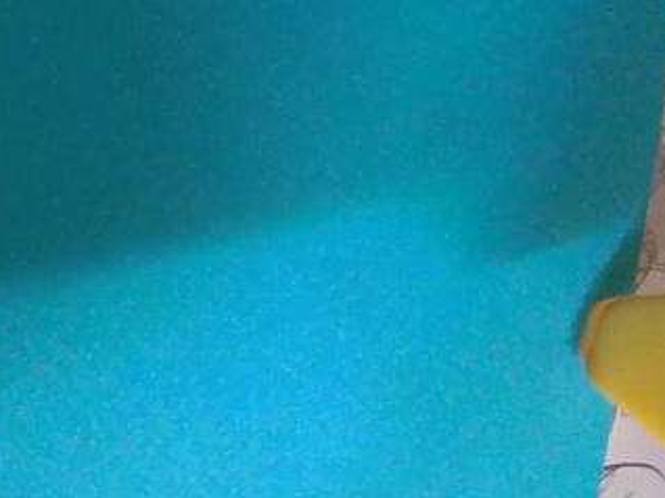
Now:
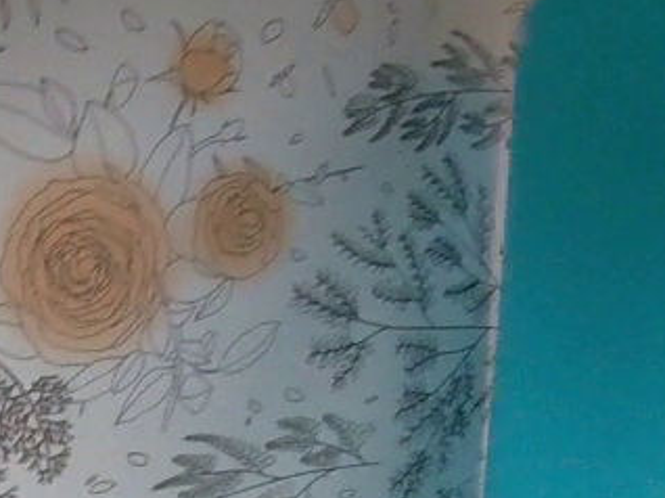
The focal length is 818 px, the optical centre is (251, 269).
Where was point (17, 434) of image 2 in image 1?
out of view
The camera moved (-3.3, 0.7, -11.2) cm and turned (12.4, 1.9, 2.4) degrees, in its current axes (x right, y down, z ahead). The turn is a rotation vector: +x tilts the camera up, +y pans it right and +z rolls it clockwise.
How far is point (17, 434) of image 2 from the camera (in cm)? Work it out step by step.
Same point in image 1: out of view, so can't triangulate
Estimated depth ~ 17.0 cm
